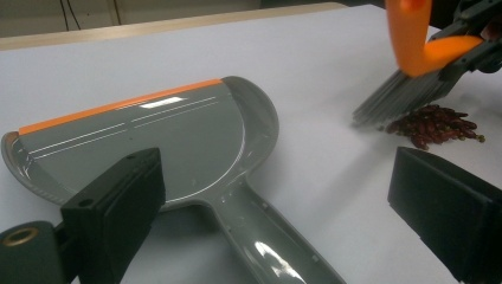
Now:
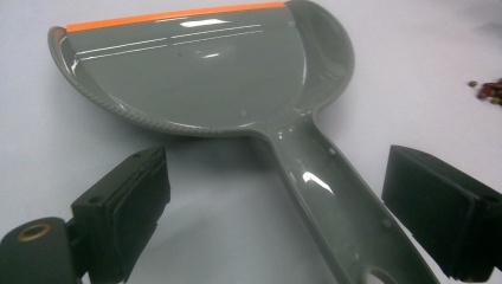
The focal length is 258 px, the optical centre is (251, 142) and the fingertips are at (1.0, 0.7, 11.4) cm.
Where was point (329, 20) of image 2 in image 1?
[256, 90]
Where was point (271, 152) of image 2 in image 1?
[214, 217]
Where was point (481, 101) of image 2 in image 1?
[391, 136]
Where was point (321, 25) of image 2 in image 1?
[251, 94]
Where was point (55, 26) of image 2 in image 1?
[8, 132]
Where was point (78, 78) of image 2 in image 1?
[32, 178]
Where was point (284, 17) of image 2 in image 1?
[223, 91]
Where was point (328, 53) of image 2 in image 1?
[261, 117]
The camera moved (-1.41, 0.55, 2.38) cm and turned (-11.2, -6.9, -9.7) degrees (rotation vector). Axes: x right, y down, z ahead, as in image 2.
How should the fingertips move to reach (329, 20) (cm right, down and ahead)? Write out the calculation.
Match in image 1: (256, 90)
Lens distortion: small
Corrected for the turn = (256, 90) rotated by (11.2, 6.9, 9.7) degrees = (302, 38)
Shift in x = 302 − 329 = -27 px
Pixels from centre = 302 − 251 = 51 px
Depth = (focal length × move right − pixels from centre × move ahead) / shift = (258 × (-1.41) − 51 × 2.38) / (-27) = (-363.78 − 121.38) / (-27) = -485.16 / (-27) = 18.0 cm
Right of the camera = (x − centre x) × depth / focal length = (329 − 251) × 18.0 / 258 = 5.4 cm
Down from the camera = (y − centre y) × depth / focal length = (20 − 142) × 18.0 / 258 = -8.5 cm
From the fingertips = (right, down, depth) − fingertips = (5.4, -8.5, 18.0) − (1.0, 0.7, 11.4) = (4.4, -9.2, 6.6) cm
Would closing now pinch that exact spot? no
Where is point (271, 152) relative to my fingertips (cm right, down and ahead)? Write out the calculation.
Match in image 1: (214, 217)
Lens distortion: small
Corrected for the turn = (214, 217) rotated by (11.2, 6.9, 9.7) degrees = (239, 160)
Shift in x = 239 − 271 = -32 px
Pixels from centre = 239 − 251 = -12 px
Depth = (focal length × move right − pixels from centre × move ahead) / shift = (258 × (-1.41) − (-12) × 2.38) / (-32) = (-363.78 − (-28.56)) / (-32) = -335.22 / (-32) = 10.5 cm
Right of the camera = (x − centre x) × depth / focal length = (271 − 251) × 10.5 / 258 = 0.8 cm
Down from the camera = (y − centre y) × depth / focal length = (152 − 142) × 10.5 / 258 = 0.4 cm
From the fingertips = (right, down, depth) − fingertips = (0.8, 0.4, 10.5) − (1.0, 0.7, 11.4) = (-0.2, -0.3, -0.9) cm
Would closing now pinch that exact spot? yes
